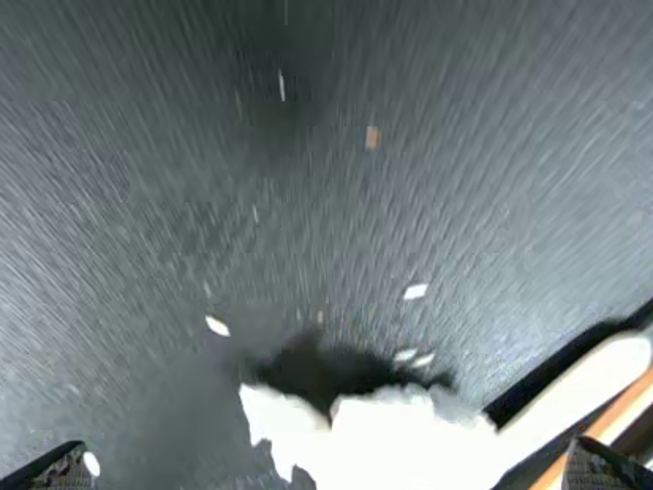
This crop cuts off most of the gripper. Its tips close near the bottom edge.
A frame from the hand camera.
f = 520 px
Where does the wooden chopstick located at (x=641, y=391) sit, left or right, with respect to the gripper? right
Where does the round tray located at (x=198, y=253) sit, left or right, with respect to the gripper? left
Where does the crumpled white tissue located at (x=364, y=451) sit, left or right, with respect to the gripper? right
What's the approach distance from the fingertips to the wooden chopstick located at (x=641, y=391) (mm)? Number only. 68
Would a 30mm advance of the TCP along its approach vector fall short of the round tray located at (x=198, y=253)? True or false? True.
In the robot's wrist image, does the tool tip move up or down to aim at the round tray located at (x=198, y=253)? up
Determine the axial distance between the fingertips and the crumpled white tissue located at (x=364, y=451). I need it in mm. Number only. 56
